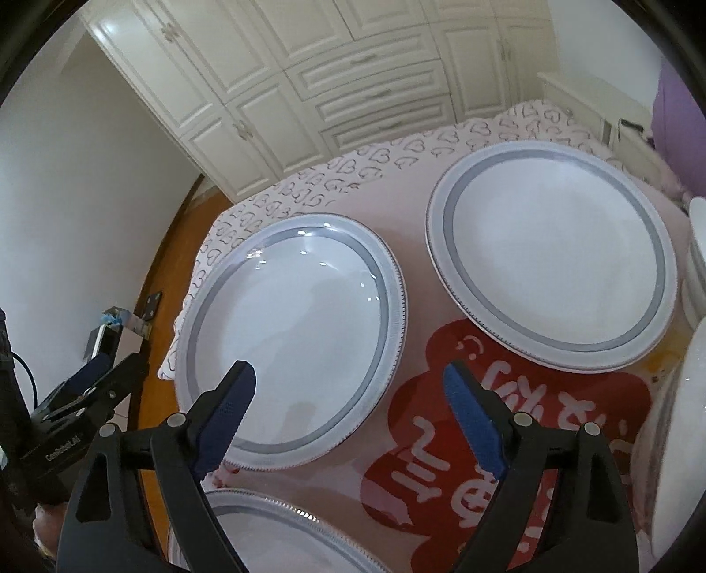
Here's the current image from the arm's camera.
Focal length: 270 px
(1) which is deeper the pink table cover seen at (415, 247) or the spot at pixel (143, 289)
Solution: The spot at pixel (143, 289) is further.
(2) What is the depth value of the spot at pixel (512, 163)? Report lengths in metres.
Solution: Around 0.190 m.
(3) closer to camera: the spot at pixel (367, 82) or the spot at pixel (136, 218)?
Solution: the spot at pixel (367, 82)
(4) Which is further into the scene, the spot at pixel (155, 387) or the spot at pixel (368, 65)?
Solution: That would be the spot at pixel (155, 387).
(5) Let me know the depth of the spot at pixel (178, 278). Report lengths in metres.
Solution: Approximately 1.753 m.
